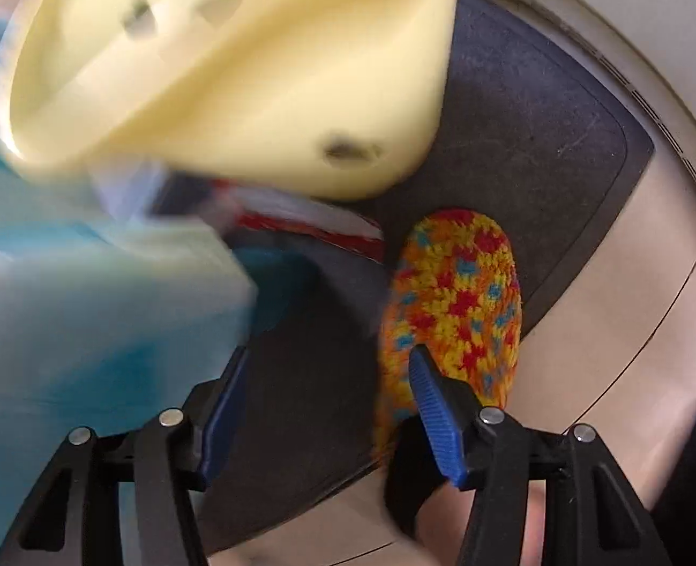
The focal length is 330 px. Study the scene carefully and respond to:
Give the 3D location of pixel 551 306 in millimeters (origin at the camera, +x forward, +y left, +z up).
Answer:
(249, -178, -22)

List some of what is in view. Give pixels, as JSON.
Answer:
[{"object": "yellow bin", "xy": [236, 74]}]

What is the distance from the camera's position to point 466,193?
0.25 metres

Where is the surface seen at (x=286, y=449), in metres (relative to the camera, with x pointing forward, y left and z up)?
(0.317, 0.064, -0.179)

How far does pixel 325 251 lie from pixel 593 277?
0.811 ft

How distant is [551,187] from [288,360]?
29.4 centimetres

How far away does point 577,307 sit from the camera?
0.24 metres

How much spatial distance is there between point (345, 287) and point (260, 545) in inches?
14.50

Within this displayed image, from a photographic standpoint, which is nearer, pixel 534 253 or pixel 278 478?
pixel 534 253

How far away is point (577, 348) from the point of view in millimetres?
237

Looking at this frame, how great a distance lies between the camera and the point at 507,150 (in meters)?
0.24

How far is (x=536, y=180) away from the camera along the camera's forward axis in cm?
24.2

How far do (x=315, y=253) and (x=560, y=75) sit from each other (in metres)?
0.29

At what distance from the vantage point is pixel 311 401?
0.31m

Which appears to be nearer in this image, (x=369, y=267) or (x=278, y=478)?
(x=369, y=267)

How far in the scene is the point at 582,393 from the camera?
23.1 centimetres

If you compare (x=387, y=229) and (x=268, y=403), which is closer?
(x=387, y=229)

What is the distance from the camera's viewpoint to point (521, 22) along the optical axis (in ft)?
0.68
